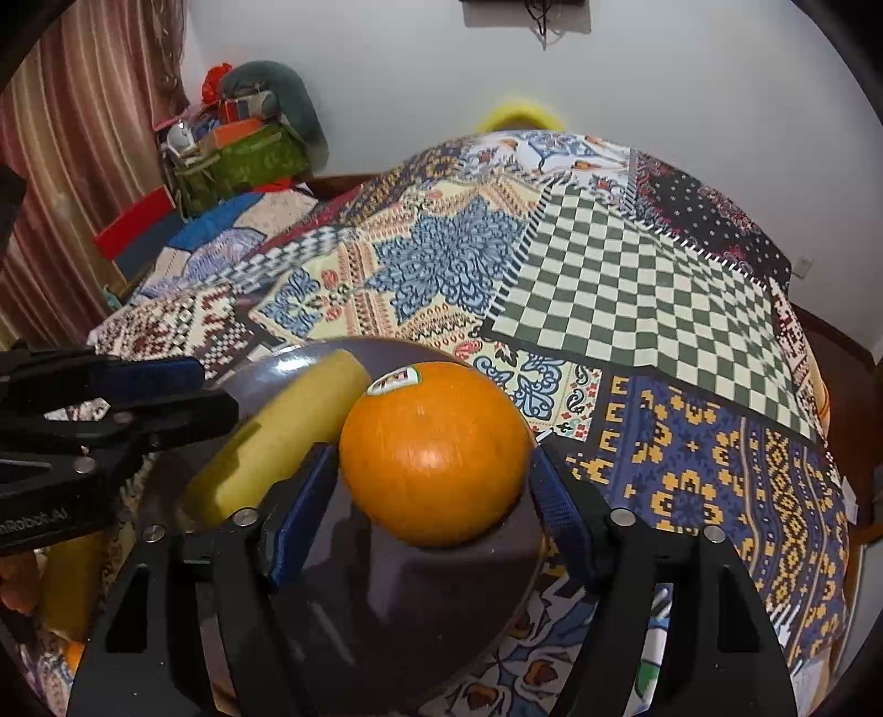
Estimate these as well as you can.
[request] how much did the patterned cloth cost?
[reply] i can't tell the price of the cloth from a photo.
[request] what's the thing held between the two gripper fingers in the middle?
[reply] it's a round orange fruit with a small sticker on it.
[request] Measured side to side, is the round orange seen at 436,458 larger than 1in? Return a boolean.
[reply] true
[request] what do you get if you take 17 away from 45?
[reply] 45 minus 17 is 28.
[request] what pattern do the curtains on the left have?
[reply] vertical stripes
